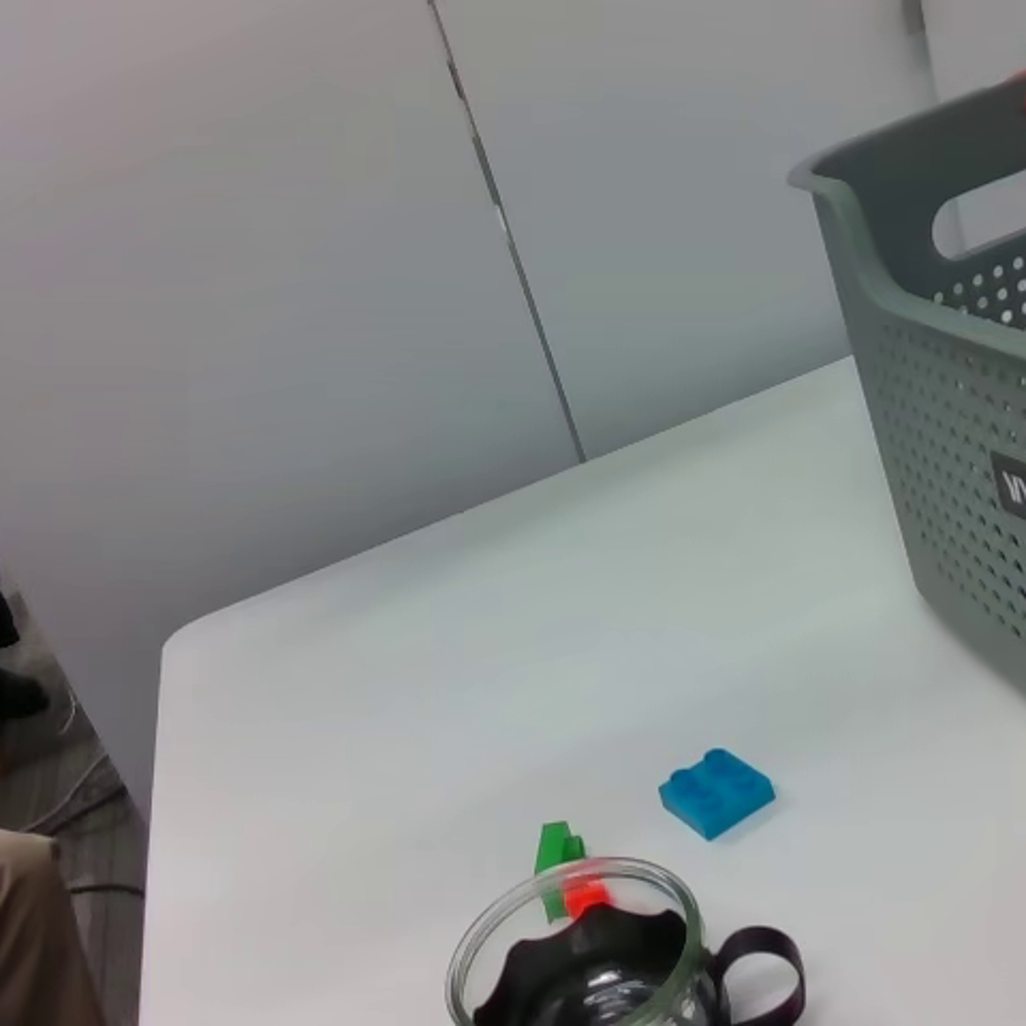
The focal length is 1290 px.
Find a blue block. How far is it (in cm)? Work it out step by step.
Location: (712, 796)
Edge pixels: (678, 816), (752, 768)
Size in the image = √((752 − 678)² + (816 − 768)²) = 88 px
True size ≈ 3.3 cm
Distance from the camera = focal length × true size ÷ size in the image = 1290 × 3.3 ÷ 88 = 48.4 cm
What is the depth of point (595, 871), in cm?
44.9
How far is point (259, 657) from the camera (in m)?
0.753
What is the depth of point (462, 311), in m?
0.873
